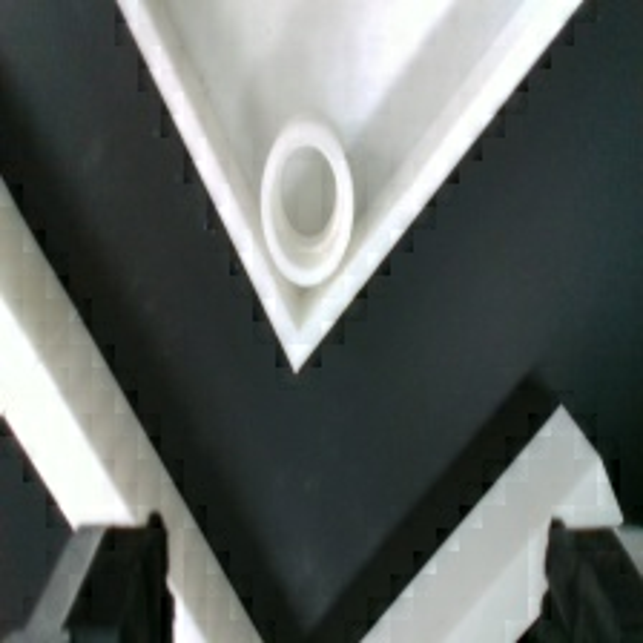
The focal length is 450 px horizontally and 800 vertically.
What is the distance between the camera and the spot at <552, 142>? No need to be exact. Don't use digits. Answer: Eighteen centimetres.
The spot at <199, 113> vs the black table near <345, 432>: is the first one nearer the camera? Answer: Yes.
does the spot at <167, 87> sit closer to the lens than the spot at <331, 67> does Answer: Yes.
